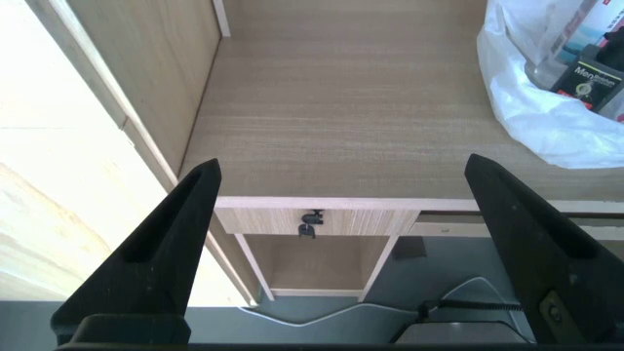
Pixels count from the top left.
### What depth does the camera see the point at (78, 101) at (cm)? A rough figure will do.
27cm

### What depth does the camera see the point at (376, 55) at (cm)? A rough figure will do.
53cm

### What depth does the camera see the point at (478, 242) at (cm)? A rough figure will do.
109cm

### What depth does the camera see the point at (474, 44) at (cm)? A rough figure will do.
55cm

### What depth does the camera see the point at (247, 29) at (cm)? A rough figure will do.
56cm

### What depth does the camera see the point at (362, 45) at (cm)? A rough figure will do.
54cm

